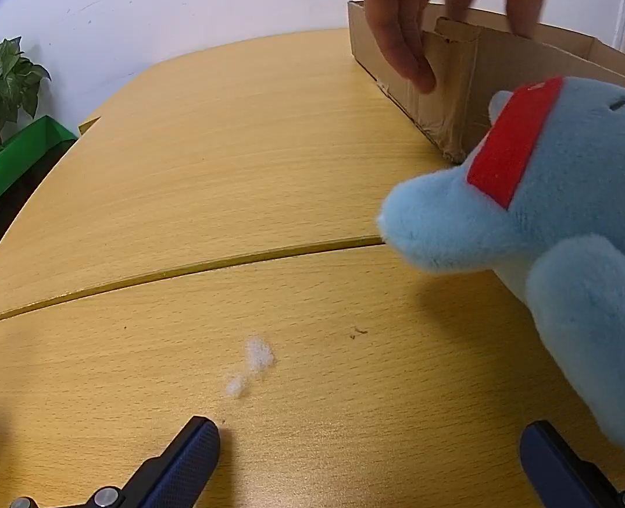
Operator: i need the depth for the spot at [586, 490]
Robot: 5.0 centimeters
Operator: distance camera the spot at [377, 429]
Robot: 10.8 centimeters
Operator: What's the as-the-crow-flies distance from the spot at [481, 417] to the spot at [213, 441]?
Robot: 9.2 centimeters
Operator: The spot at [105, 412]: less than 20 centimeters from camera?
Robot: Yep
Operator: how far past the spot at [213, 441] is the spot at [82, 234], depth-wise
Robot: 12.2 centimeters
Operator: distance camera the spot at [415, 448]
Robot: 10.1 centimeters
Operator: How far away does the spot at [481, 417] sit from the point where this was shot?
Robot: 10.4 centimeters
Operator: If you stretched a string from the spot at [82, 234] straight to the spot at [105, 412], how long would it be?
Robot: 15.2 centimeters
